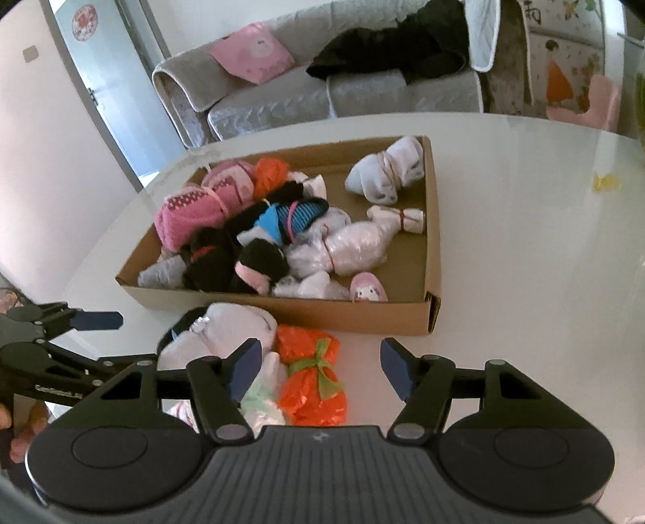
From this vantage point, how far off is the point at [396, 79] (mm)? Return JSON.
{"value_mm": 907}
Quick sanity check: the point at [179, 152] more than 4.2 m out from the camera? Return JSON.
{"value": false}
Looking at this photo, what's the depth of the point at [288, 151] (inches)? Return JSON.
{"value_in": 14.5}
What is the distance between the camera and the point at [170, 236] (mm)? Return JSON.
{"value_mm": 296}
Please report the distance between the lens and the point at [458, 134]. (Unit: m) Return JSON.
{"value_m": 0.380}
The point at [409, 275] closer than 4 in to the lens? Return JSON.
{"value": false}
